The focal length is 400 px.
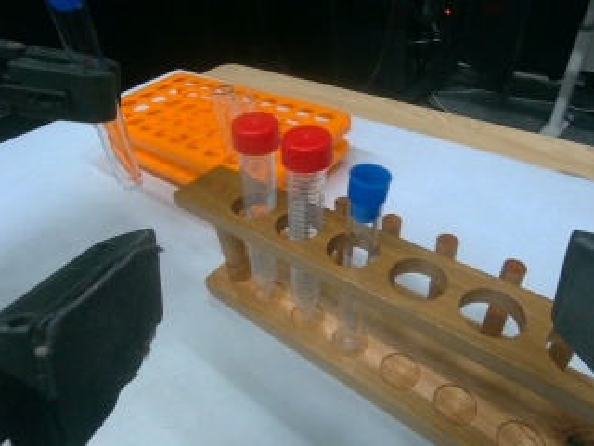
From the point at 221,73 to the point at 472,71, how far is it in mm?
1802

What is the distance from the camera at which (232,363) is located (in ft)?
0.77

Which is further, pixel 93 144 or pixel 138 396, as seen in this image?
pixel 93 144

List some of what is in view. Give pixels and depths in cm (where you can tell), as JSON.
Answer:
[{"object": "blue-capped tube", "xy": [366, 231], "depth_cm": 16.2}, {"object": "wooden rack", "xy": [405, 279]}]

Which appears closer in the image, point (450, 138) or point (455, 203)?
point (455, 203)

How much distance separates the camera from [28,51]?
20.5cm

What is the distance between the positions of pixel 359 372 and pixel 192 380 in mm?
95

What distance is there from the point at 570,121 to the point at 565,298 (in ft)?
6.15

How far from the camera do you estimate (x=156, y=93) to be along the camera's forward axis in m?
0.44

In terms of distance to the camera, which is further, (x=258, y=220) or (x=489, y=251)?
(x=489, y=251)

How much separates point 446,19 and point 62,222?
6.522 feet

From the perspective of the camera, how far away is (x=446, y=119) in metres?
0.47

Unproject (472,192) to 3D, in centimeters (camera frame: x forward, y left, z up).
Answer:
(32.9, -14.7, 2.6)

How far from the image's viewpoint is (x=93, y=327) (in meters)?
0.07

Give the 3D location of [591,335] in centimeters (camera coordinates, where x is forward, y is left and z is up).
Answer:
(7.4, -5.6, -2.1)

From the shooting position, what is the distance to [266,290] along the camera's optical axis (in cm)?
24.3

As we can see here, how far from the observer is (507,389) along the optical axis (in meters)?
0.19

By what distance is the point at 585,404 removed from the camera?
116mm
